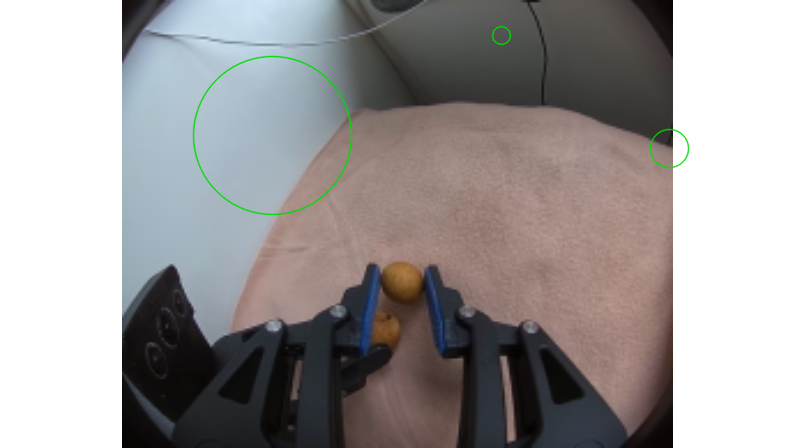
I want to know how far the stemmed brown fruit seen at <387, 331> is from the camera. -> Roughly 11.2 cm.
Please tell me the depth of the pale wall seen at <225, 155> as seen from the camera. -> Roughly 17.8 cm.
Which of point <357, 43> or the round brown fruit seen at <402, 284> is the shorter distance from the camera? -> The round brown fruit seen at <402, 284>.
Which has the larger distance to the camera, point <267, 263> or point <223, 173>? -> Point <267, 263>.
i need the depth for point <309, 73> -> Roughly 22.6 cm.
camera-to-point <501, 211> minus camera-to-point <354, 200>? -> Roughly -7.7 cm.
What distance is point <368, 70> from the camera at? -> Roughly 29.7 cm.
